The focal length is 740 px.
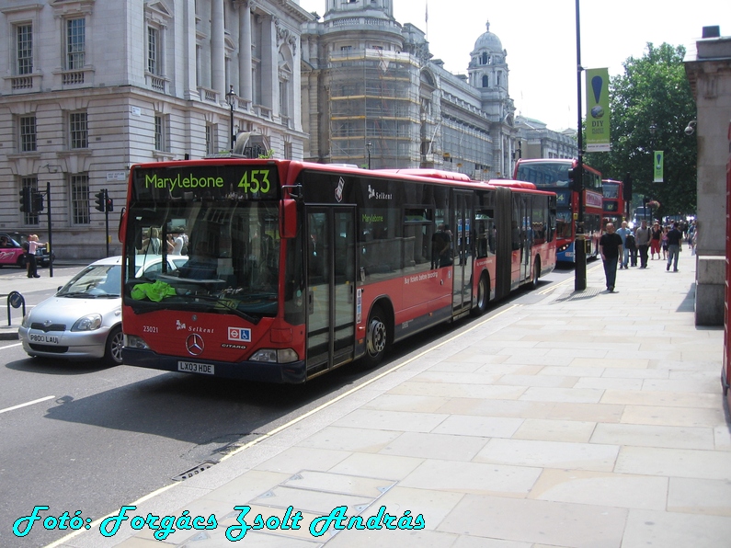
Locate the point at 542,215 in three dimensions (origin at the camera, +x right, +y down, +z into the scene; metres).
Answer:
(5.51, -1.82, 23.06)

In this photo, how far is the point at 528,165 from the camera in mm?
32562

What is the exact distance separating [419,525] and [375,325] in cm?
604

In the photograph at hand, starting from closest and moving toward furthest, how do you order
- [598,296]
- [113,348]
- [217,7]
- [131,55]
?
[113,348] → [598,296] → [131,55] → [217,7]

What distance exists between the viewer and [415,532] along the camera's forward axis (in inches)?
185

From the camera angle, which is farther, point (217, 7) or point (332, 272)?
point (217, 7)

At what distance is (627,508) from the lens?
4.94 m

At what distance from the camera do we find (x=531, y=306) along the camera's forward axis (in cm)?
1775

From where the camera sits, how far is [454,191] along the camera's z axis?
1465 cm

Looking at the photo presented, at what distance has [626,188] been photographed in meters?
37.0

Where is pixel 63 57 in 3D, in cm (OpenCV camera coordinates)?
(-1719, -1234, 4212)

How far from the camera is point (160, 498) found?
18.7ft

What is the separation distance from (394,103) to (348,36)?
42.2ft

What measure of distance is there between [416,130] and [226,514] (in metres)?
71.8

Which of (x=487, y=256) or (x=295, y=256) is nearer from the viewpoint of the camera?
(x=295, y=256)

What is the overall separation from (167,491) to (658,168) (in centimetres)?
4086

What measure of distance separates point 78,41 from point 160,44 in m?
4.60

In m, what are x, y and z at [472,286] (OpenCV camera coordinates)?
(2.29, 0.27, 15.89)

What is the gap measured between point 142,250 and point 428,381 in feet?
12.9

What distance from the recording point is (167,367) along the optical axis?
352 inches

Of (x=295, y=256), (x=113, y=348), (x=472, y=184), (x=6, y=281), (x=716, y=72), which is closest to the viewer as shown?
(x=295, y=256)

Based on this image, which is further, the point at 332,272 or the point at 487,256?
the point at 487,256

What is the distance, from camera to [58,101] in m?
42.0
